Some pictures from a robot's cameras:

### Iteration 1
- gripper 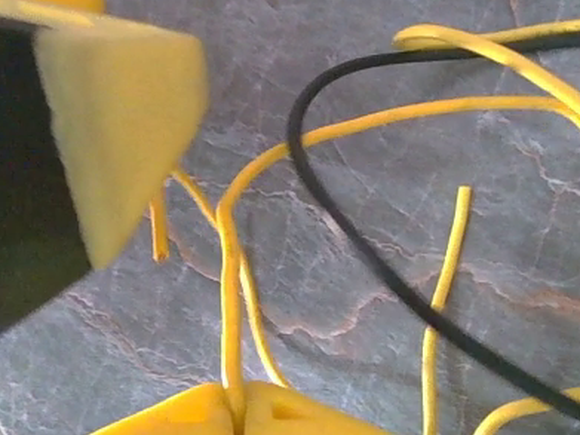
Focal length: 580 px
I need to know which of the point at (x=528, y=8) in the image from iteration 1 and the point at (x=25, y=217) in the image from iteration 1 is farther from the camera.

point at (x=528, y=8) in the image from iteration 1

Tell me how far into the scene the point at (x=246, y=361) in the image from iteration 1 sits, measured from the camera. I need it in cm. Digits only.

18.5


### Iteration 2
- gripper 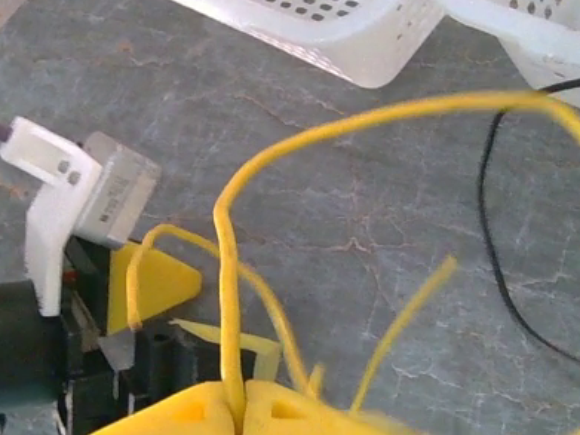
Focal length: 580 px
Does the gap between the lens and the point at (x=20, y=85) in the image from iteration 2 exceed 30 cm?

yes


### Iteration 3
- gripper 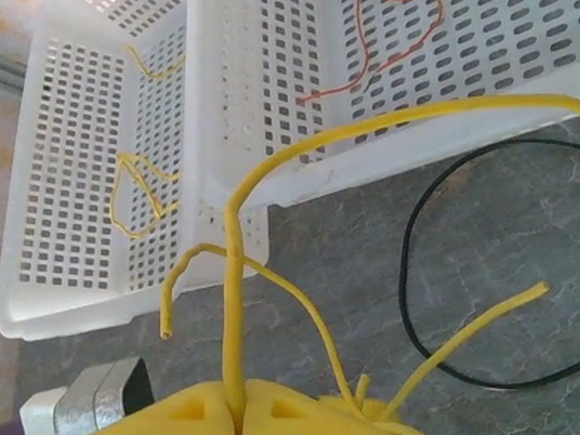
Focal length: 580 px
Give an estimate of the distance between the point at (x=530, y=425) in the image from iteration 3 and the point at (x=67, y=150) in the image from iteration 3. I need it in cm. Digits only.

44.2

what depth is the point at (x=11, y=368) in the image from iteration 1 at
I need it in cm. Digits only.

22.7


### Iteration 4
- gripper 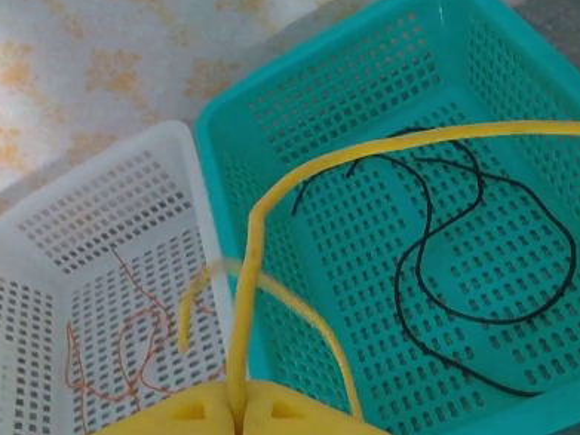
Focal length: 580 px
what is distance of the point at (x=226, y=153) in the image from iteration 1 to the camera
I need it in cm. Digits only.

19.6

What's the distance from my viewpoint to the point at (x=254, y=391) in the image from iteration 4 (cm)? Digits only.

8.7

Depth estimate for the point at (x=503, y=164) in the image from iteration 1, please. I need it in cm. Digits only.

16.1

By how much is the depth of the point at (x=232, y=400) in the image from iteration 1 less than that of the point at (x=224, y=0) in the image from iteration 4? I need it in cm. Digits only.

41.7

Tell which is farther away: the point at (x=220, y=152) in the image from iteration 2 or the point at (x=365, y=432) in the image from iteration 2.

point at (x=220, y=152) in the image from iteration 2

